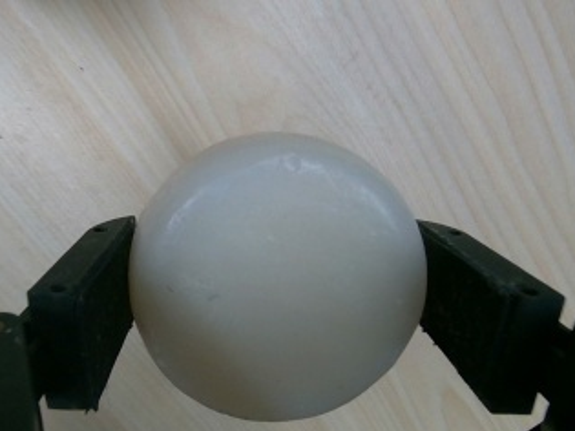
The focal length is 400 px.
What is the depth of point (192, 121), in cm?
16.8
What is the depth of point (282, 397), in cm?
8.6
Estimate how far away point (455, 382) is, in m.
0.216
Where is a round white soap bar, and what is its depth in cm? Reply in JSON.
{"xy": [278, 258], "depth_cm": 7.8}
